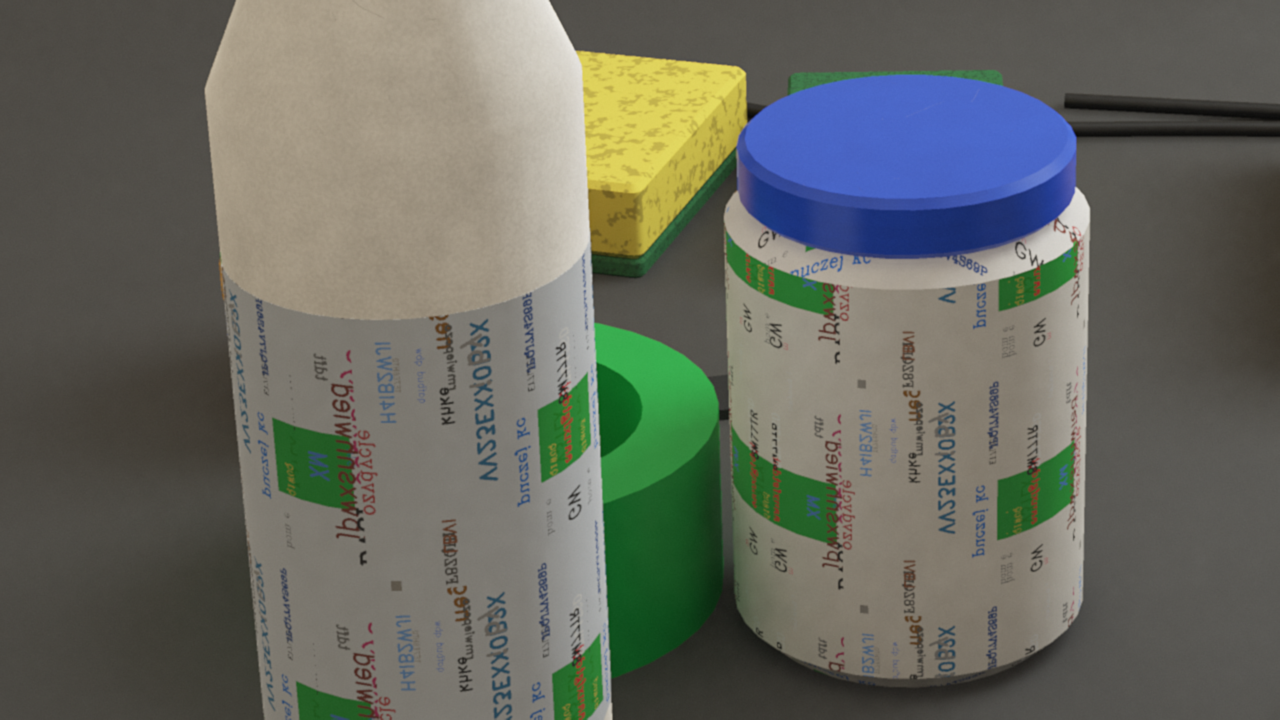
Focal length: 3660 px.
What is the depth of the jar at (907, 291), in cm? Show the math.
True size ~ 14.7 cm
Edges: (907, 75), (907, 686)
Apparent size = 686 - 75 = 611 px
Distance = focal length * true size / apparent size = 3660 * 14.7 / 611 = 88.1 cm
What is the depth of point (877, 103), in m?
0.871
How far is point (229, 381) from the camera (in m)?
1.039
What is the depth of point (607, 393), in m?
0.933
